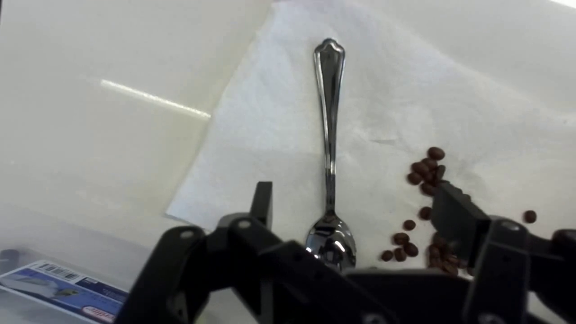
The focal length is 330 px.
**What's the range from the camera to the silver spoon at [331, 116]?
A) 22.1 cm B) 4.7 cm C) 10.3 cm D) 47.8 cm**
A) 22.1 cm

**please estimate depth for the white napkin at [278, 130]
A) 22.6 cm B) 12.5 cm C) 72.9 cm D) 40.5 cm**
A) 22.6 cm

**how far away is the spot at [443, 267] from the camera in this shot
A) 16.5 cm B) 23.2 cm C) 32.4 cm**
B) 23.2 cm

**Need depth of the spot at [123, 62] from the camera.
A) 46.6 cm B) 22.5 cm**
B) 22.5 cm

